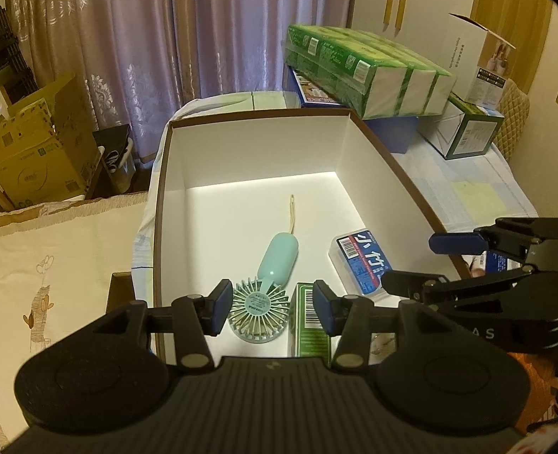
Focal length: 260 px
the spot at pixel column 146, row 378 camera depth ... 4.9 cm
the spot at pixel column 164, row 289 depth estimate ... 17.9 cm
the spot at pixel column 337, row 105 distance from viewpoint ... 39.4 cm
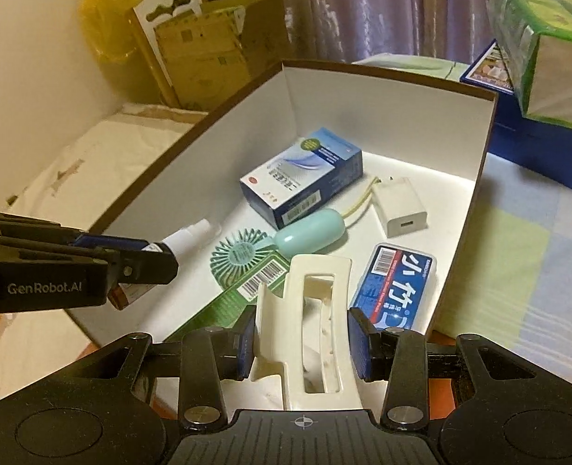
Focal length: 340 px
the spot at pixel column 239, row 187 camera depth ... 38.8 cm
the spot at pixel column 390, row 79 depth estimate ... 31.7 cm
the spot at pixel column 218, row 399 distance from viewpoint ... 6.4 cm
